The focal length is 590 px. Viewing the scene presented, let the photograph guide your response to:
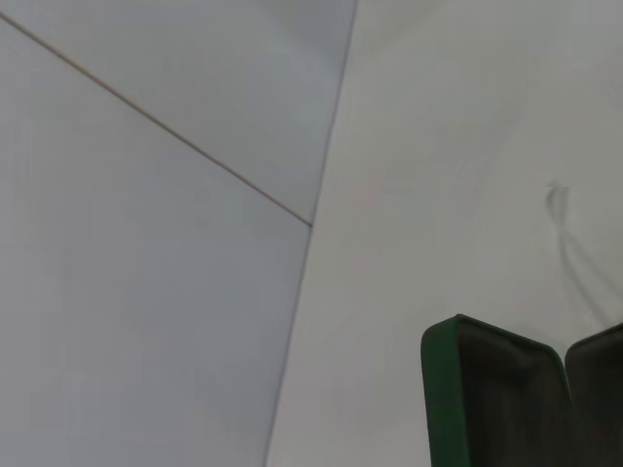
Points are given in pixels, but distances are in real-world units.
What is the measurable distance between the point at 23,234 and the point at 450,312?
0.252 metres

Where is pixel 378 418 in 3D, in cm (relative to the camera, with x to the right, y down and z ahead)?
(4.4, 11.0, 35.9)

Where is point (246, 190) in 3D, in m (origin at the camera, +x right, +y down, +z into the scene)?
(-0.047, -0.037, 0.475)

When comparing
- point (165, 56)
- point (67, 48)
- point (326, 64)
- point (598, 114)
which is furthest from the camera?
point (326, 64)

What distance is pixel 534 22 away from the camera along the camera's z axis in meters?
0.439

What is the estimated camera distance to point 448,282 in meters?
0.372

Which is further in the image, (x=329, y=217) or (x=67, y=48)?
(x=329, y=217)

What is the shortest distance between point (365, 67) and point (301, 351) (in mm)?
313

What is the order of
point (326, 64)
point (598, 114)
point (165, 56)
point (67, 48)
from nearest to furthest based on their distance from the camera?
1. point (598, 114)
2. point (67, 48)
3. point (165, 56)
4. point (326, 64)

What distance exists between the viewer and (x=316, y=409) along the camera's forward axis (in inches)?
15.93

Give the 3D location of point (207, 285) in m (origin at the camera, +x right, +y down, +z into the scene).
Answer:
(-0.068, 0.035, 0.418)

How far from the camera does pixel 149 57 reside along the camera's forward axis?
44.9cm

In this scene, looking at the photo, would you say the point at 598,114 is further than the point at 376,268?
No

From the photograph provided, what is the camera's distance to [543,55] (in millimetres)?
413

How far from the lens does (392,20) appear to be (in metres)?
0.616

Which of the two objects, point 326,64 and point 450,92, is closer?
point 450,92

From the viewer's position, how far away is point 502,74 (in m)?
0.437

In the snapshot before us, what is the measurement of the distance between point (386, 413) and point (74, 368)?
18.2 cm

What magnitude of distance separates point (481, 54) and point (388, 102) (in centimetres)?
9.6

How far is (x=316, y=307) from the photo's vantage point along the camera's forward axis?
462 millimetres

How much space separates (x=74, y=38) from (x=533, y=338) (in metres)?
0.347

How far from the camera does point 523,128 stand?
0.392 metres

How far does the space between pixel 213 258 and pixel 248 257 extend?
33mm
